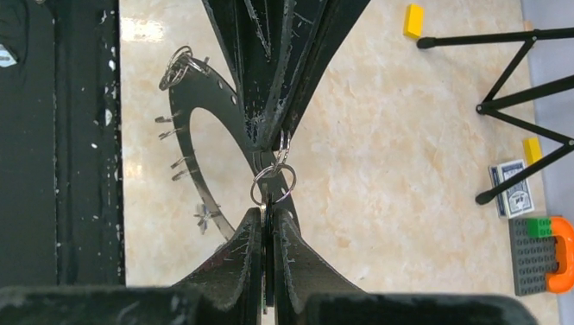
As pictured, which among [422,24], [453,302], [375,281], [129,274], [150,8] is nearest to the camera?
[453,302]

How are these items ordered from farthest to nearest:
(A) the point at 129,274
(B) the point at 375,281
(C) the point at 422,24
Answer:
(C) the point at 422,24 → (B) the point at 375,281 → (A) the point at 129,274

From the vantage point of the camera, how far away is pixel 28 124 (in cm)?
37.9

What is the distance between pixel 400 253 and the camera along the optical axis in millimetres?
545

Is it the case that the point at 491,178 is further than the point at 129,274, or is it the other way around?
the point at 491,178

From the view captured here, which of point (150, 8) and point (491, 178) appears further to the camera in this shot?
point (491, 178)

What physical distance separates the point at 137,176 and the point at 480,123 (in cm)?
54.8

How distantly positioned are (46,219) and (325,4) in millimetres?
385

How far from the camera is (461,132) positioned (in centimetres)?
61.6

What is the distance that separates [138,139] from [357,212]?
0.994ft

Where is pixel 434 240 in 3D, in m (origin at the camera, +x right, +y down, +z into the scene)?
(0.225, 0.119, 0.571)

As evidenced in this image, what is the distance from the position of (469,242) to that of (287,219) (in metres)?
0.564

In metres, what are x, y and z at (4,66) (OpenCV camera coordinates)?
(-0.292, -0.100, 0.377)

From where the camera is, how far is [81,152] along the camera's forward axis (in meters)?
0.399

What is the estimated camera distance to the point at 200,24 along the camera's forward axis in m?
0.468

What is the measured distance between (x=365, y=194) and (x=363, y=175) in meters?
0.027

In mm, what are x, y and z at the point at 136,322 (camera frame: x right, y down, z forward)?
(-13, 14, 31)

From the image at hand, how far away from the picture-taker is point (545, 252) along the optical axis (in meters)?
0.645

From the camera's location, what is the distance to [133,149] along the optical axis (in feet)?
1.383

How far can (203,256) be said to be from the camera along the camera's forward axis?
17.28 inches

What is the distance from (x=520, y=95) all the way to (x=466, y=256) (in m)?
0.261

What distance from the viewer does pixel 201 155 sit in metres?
0.450

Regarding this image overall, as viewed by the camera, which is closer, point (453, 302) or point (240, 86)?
point (453, 302)
